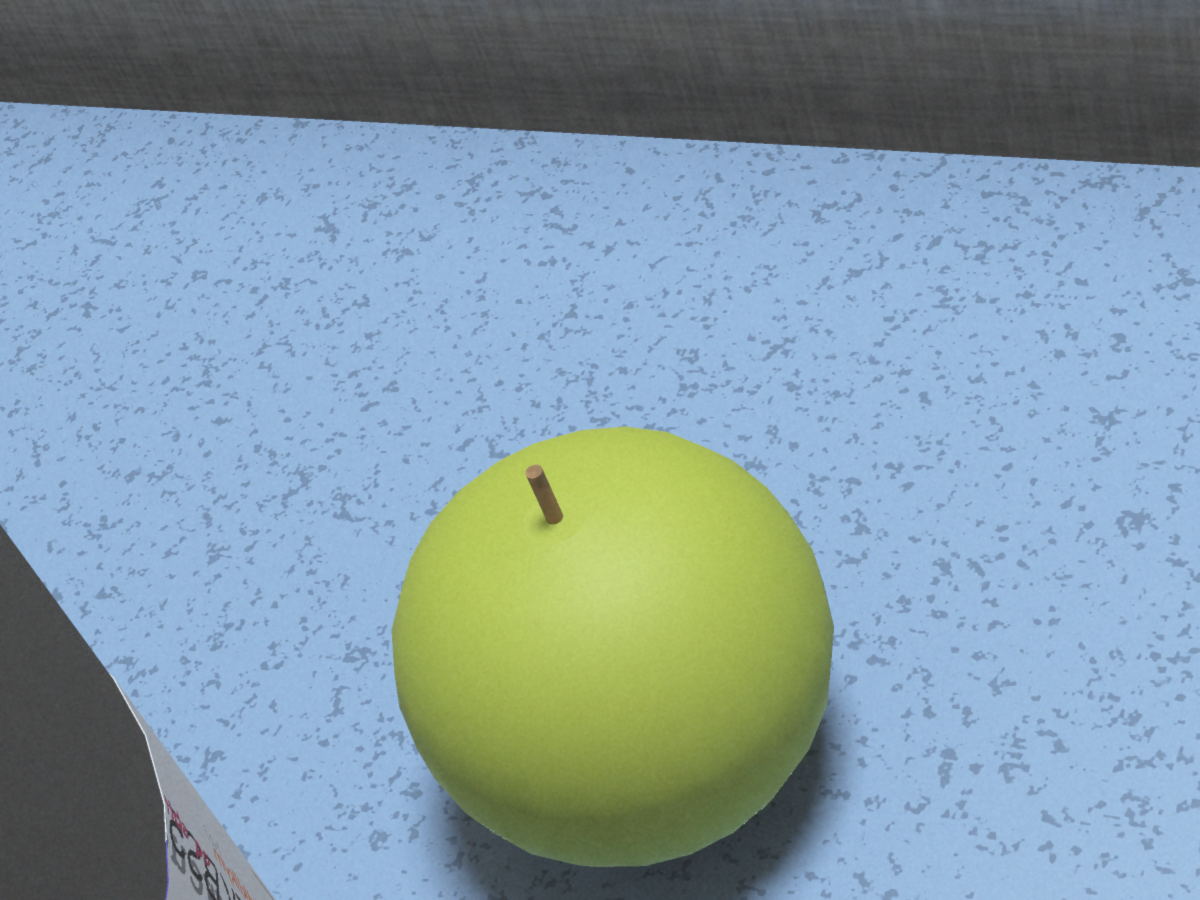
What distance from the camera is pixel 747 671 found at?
31.7 centimetres

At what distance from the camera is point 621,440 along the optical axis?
0.335 meters

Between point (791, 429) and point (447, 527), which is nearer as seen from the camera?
point (447, 527)

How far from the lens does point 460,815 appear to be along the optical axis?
370 millimetres

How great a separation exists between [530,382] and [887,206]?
0.249 feet

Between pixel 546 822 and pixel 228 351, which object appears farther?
pixel 228 351

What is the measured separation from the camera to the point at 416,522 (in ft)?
1.364

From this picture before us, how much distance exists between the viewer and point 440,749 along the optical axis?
32.7 cm

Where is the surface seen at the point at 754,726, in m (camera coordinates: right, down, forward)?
(0.022, 0.039, 0.320)

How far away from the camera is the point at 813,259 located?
43.3 cm

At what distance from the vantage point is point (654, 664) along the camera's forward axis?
31.2 cm

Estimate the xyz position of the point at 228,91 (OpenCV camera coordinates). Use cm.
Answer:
(-9.2, -8.9, 57.0)

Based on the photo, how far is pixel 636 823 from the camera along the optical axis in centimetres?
32.1

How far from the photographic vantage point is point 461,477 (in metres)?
0.420

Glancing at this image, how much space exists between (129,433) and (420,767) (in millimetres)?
113

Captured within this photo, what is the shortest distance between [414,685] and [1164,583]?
12.1 centimetres

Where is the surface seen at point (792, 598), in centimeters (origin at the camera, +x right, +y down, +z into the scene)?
(2.7, 2.1, 32.5)

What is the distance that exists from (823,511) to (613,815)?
9.0cm

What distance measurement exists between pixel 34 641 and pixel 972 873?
0.660ft

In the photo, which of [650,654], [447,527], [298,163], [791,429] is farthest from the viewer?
[298,163]

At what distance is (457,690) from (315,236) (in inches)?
7.12

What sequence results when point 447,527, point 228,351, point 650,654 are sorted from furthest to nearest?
1. point 228,351
2. point 447,527
3. point 650,654

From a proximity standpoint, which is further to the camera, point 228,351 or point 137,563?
point 228,351
